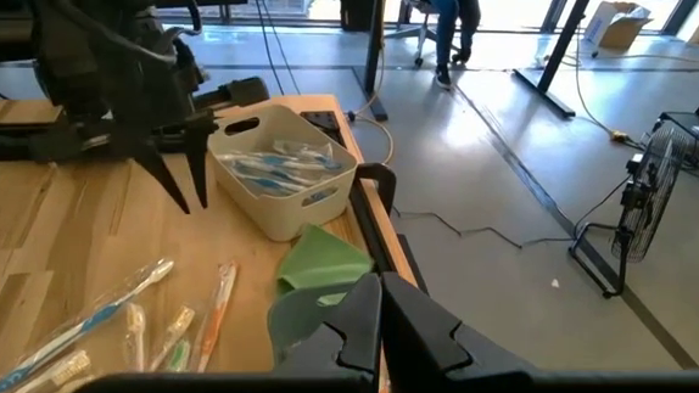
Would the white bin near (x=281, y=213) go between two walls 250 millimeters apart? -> Yep.
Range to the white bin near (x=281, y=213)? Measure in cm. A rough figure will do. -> I'd estimate 47 centimeters.
